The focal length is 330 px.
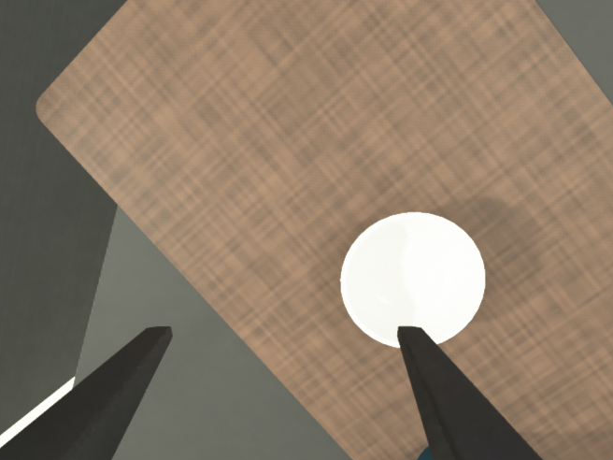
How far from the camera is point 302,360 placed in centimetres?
23.7

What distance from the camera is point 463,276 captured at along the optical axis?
0.657ft

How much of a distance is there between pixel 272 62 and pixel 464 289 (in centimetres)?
18.4

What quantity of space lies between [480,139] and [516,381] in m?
0.167

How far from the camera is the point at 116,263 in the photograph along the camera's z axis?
0.237 metres

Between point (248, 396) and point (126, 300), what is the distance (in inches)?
4.45

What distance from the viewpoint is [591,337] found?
8.49 inches

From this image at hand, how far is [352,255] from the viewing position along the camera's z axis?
0.195 metres

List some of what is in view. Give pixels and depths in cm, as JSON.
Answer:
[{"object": "bowl", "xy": [412, 278], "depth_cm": 21.5}]

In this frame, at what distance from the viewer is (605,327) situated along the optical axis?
214mm

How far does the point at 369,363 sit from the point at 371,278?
0.064 metres

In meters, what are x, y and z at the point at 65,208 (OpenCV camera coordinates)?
(-0.446, -0.039, 0.620)

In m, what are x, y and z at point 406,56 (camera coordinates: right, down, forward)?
(0.060, -0.105, 0.195)

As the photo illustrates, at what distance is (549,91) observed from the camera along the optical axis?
191mm

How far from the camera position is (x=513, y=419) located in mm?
231
